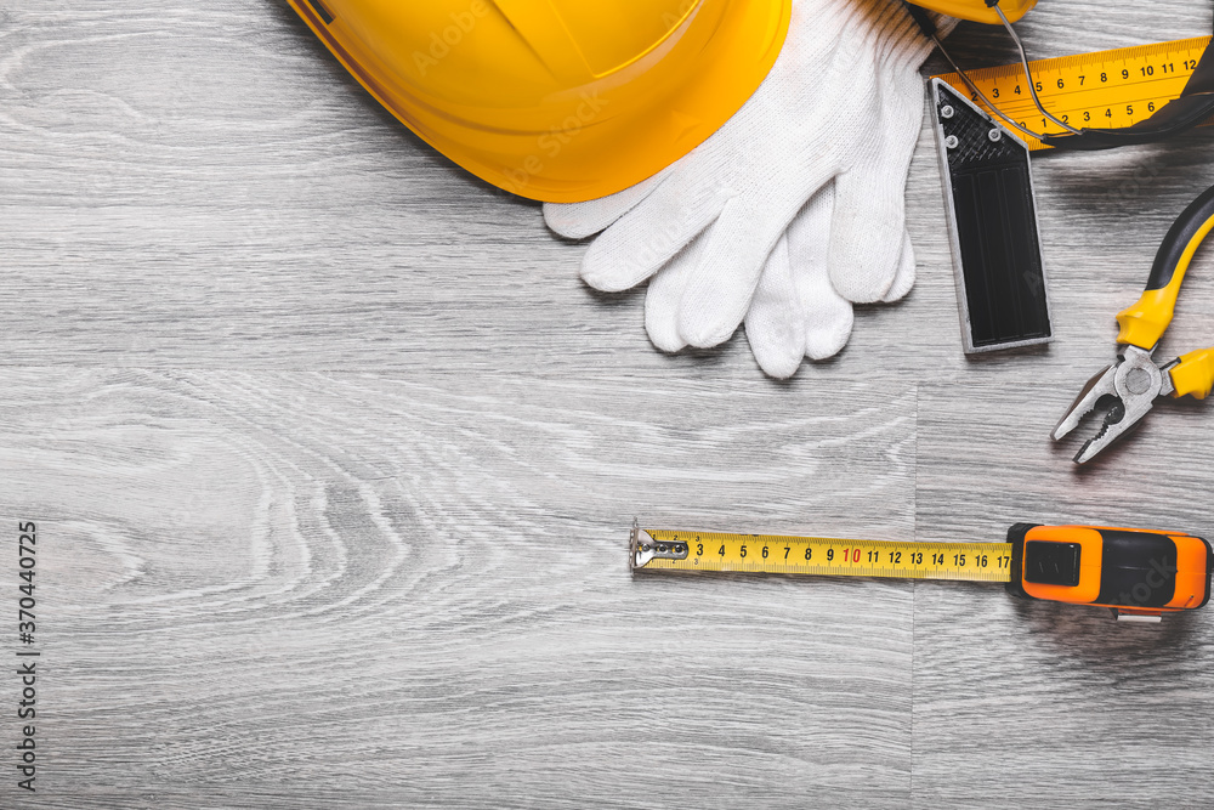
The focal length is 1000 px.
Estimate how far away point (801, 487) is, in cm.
46.4
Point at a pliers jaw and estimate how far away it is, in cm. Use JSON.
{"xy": [1116, 400], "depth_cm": 45.4}
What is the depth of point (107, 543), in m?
0.46
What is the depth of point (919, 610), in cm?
46.2
